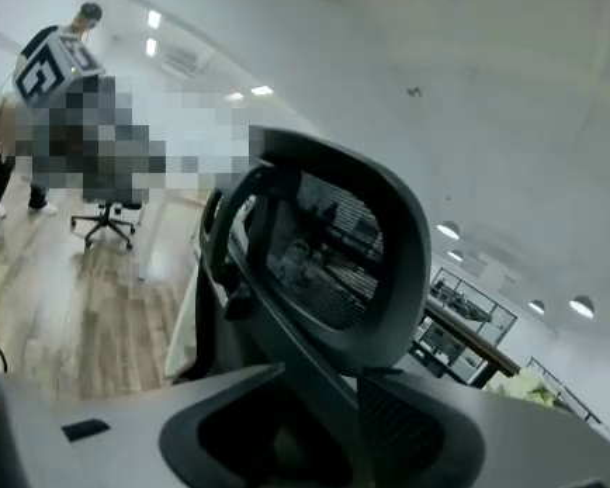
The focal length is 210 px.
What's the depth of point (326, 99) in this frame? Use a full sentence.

Point (326, 99) lies at roughly 2.668 metres from the camera.

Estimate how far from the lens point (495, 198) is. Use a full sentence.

Along the camera's viewing axis, point (495, 198) is 3.055 metres out.

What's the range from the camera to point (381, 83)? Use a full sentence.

The distance between the lens and point (381, 83) is 2.622 metres.

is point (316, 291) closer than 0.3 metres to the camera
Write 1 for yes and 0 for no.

1

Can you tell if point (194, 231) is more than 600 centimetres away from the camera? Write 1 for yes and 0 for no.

0

